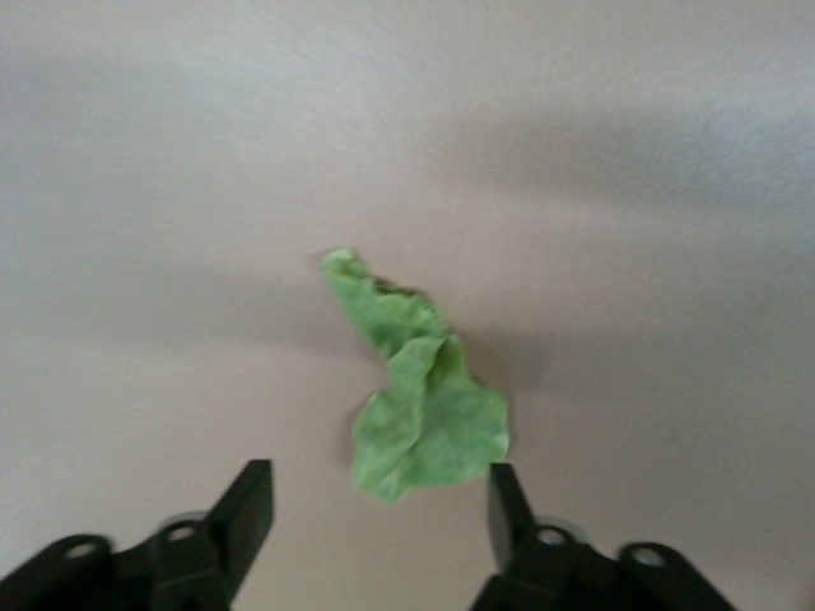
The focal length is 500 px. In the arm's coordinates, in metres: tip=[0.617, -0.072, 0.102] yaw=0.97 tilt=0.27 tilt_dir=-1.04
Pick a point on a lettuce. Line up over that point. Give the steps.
Lettuce: at (427, 401)
Spot straight below the gripper: (408, 386)
Error right in the image ≈ 0.008 m
Error up in the image ≈ -0.015 m
Image right, in the arm's axes = (cos(yaw), sin(yaw)) = (cos(0.97), sin(0.97)) = (0.565, 0.825)
Image up, in the arm's axes = (-sin(yaw), cos(yaw)) = (-0.825, 0.565)
Move = error right · image right + error up · image up = 0.008 · (0.565, 0.825) + (-0.015) · (-0.825, 0.565) = (0.017, -0.002) m
Target = tip + move = (0.617, -0.072) + (0.017, -0.002) = (0.634, -0.074) m
Distance to move = √(0.017² + (-0.002)²) = 0.017 m
Lined up to begin with (within 0.02 m)? 0.017 < 0.02, so yes
